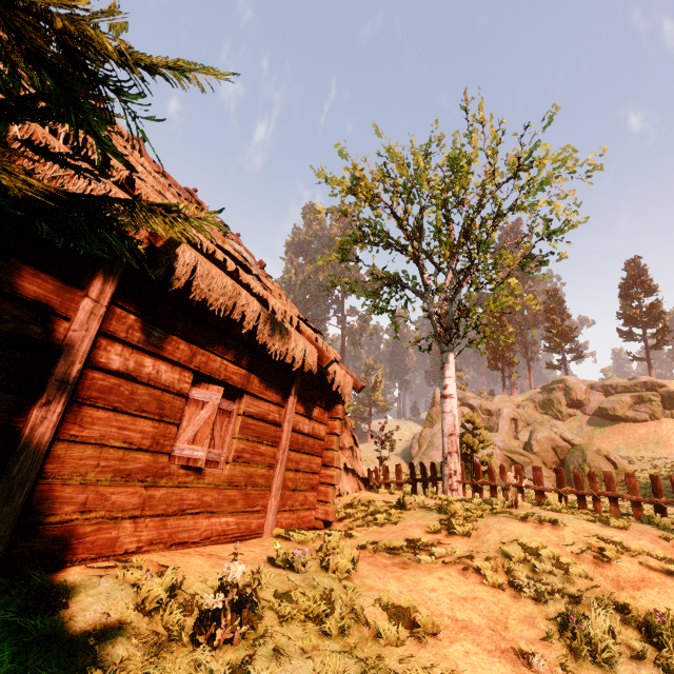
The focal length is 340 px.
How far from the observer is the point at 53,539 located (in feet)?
10.3

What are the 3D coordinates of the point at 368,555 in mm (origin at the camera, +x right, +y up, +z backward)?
(492, -3460, -5336)

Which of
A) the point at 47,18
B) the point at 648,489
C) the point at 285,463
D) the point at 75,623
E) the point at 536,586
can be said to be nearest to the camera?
the point at 47,18

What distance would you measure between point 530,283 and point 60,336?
7366 cm

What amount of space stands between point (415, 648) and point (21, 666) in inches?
125

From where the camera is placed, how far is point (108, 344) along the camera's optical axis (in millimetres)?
3676

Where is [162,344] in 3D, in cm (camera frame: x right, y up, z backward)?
(-219, -10, -424)

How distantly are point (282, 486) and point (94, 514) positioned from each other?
137 inches

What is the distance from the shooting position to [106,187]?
3361 millimetres

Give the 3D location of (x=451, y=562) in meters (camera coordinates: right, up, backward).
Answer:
(1.73, -3.43, -5.11)

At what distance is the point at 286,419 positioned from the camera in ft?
21.5

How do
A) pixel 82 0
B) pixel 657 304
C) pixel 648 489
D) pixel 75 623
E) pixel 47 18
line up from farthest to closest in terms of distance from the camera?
pixel 657 304, pixel 648 489, pixel 75 623, pixel 82 0, pixel 47 18

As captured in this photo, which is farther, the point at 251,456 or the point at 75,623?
the point at 251,456

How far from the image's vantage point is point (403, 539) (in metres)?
5.95

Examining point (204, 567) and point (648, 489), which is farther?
point (648, 489)

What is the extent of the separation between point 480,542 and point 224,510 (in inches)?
168

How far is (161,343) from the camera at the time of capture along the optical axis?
4.22 m

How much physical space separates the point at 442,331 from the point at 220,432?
10.4 metres

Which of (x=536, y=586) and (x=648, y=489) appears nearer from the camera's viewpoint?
(x=536, y=586)

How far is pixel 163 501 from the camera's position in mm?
4172

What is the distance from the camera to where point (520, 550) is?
5.33 meters

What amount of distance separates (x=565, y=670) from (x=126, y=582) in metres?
4.26

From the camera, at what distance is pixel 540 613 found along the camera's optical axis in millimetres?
4125
